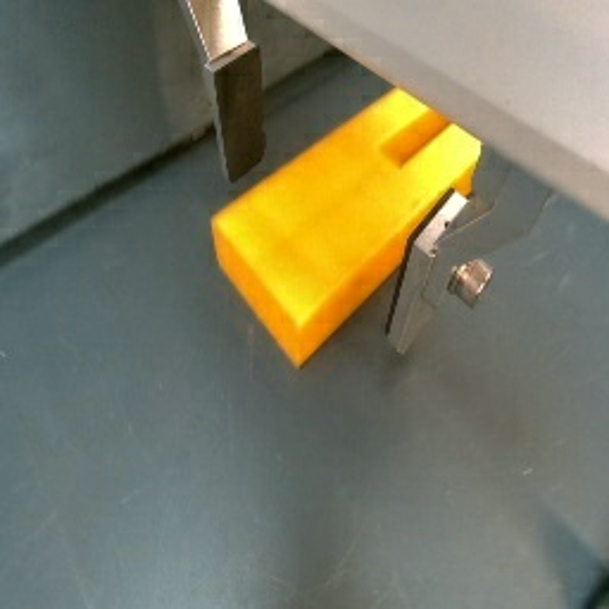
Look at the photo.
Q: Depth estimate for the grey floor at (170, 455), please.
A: 0.121m.
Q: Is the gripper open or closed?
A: It is open.
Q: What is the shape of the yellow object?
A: The yellow object is a rectangular block with a slot cut into one end.
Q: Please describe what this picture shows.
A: The picture shows a yellow block on a smooth grey surface, positioned between the two metal fingers of a gripper.
